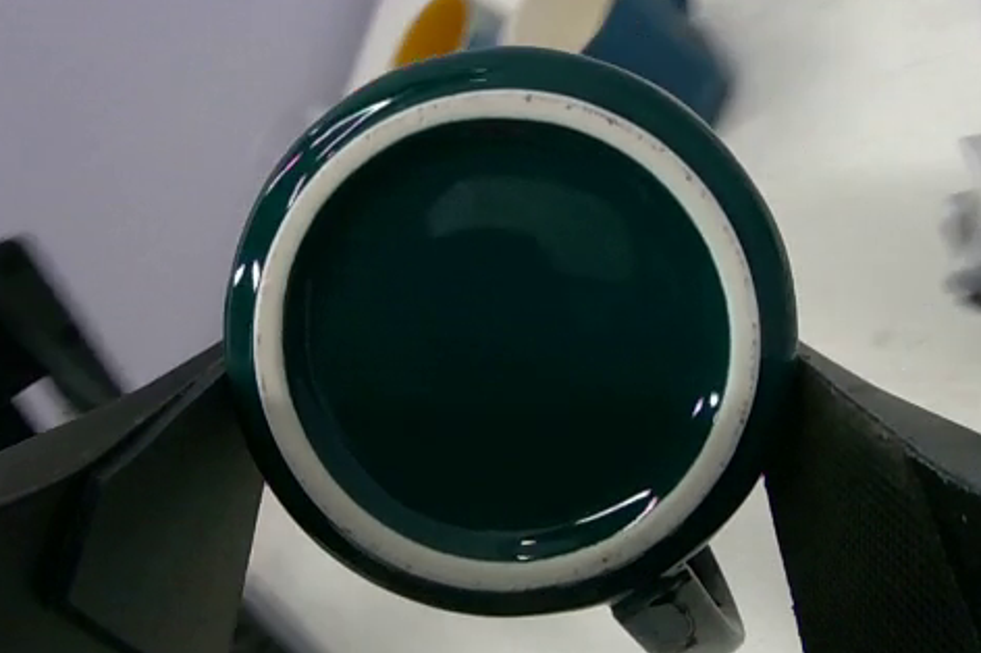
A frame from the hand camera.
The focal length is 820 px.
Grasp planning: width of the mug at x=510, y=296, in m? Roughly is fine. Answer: approx. 0.08 m
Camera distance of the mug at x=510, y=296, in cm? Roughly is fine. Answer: approx. 11 cm
